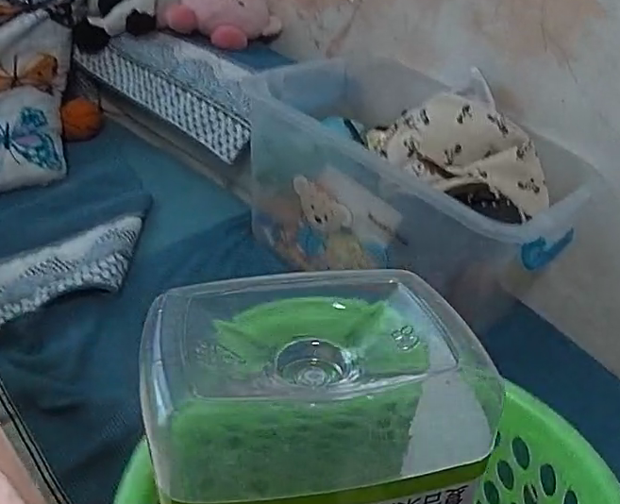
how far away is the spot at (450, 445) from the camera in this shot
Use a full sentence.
From the lens, the spot at (450, 445) is about 7.9 centimeters away.
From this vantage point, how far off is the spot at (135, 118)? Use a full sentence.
The spot at (135, 118) has a depth from the camera of 111.6 centimeters.
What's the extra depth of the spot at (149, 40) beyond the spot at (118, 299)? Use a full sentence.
Along the optical axis, the spot at (149, 40) is offset behind the spot at (118, 299) by 33.0 centimeters.
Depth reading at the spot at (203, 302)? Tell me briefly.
The scene depth at the spot at (203, 302) is 9.6 centimeters.
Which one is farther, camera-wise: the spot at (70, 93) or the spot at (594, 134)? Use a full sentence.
For the spot at (70, 93) versus the spot at (594, 134), the deeper object is the spot at (70, 93).
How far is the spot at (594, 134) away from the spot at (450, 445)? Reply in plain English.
Straight-line distance, the spot at (594, 134) to the spot at (450, 445): 79.0 centimeters.
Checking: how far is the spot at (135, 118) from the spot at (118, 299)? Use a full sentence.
Measured in 3D, the distance from the spot at (135, 118) to the spot at (118, 299) is 51.2 centimeters.
